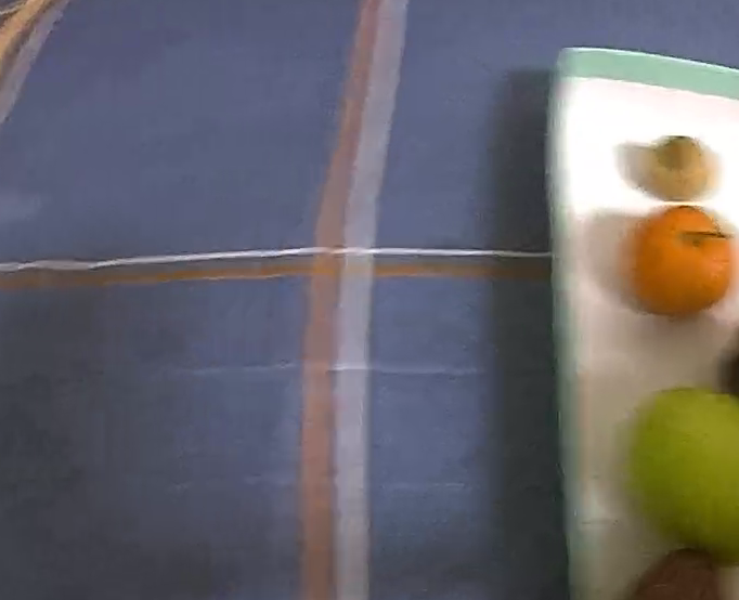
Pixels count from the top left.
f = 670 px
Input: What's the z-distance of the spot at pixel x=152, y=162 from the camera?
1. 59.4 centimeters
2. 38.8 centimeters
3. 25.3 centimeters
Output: 3
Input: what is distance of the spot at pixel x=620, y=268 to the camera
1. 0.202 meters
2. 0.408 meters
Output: 1
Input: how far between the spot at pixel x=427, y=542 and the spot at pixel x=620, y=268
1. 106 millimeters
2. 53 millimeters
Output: 1
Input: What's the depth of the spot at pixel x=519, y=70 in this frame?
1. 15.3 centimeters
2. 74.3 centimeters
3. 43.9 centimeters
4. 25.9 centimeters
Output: 4
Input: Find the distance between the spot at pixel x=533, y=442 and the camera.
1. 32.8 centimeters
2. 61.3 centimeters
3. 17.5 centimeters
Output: 3
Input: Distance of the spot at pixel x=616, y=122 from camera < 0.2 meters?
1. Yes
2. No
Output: 2
